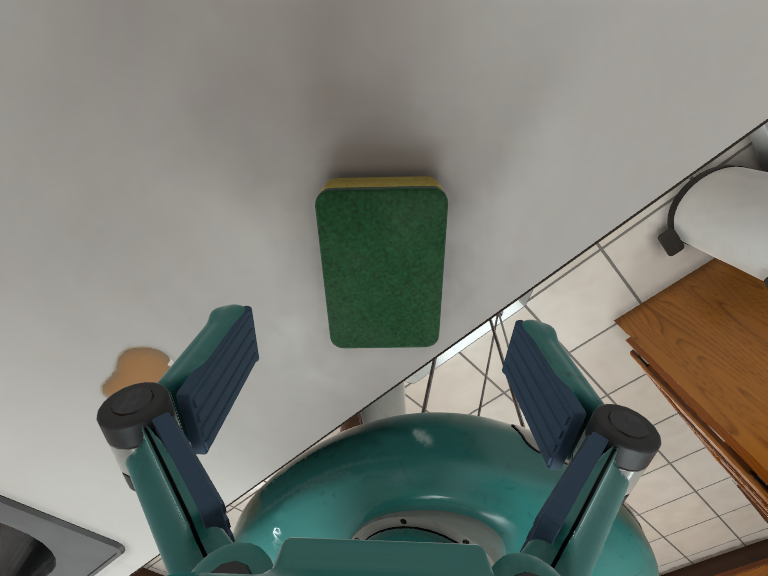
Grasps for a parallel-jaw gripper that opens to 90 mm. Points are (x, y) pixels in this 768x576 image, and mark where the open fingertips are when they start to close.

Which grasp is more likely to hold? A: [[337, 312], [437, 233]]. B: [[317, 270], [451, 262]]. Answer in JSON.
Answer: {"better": "B", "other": "too_narrow"}

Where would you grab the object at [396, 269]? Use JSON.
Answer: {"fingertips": [[311, 260], [456, 256]]}

